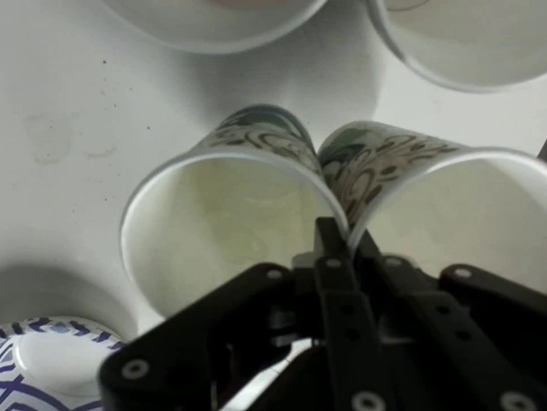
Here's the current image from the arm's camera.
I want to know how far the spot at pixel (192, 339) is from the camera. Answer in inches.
3.7 inches.

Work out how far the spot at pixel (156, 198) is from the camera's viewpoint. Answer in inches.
Looks like 7.0 inches.

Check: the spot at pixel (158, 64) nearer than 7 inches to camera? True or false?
False

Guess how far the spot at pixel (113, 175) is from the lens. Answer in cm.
It's about 29.1 centimetres away.

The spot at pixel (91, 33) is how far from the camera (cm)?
Its depth is about 24.5 centimetres.

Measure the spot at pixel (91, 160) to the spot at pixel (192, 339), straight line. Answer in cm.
Estimated: 22.9 centimetres.

